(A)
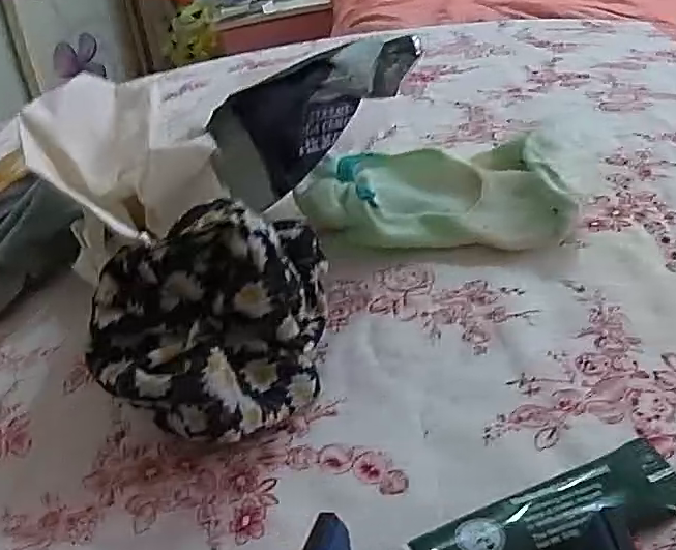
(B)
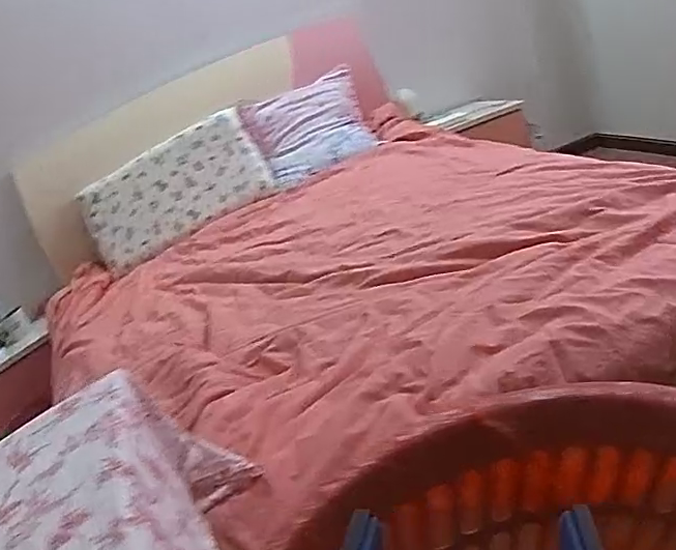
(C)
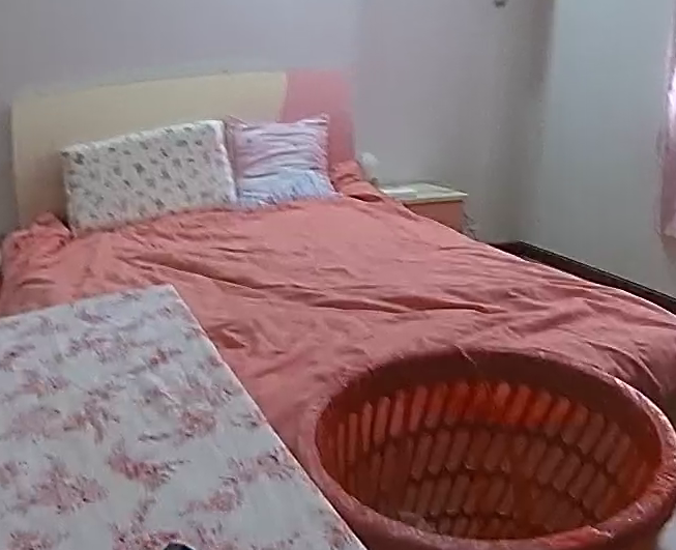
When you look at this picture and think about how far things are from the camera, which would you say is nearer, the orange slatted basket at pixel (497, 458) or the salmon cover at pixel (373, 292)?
The orange slatted basket
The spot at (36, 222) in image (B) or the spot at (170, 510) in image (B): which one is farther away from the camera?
The spot at (36, 222) in image (B)
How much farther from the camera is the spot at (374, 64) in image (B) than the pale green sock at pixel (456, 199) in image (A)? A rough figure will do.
2339 mm
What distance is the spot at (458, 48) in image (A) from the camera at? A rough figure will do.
Roughly 427 mm
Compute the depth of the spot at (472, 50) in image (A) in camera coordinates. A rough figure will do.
Roughly 419 mm
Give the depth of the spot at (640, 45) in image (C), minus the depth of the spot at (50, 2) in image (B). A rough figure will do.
467 mm
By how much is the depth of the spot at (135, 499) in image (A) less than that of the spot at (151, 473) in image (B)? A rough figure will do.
264 mm
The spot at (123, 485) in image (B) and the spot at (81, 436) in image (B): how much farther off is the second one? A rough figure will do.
Roughly 91 mm
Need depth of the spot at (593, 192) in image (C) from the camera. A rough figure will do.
Roughly 3048 mm
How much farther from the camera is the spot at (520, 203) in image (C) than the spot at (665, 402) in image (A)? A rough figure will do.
3402 mm
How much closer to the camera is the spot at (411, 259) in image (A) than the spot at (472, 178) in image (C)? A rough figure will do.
3165 mm
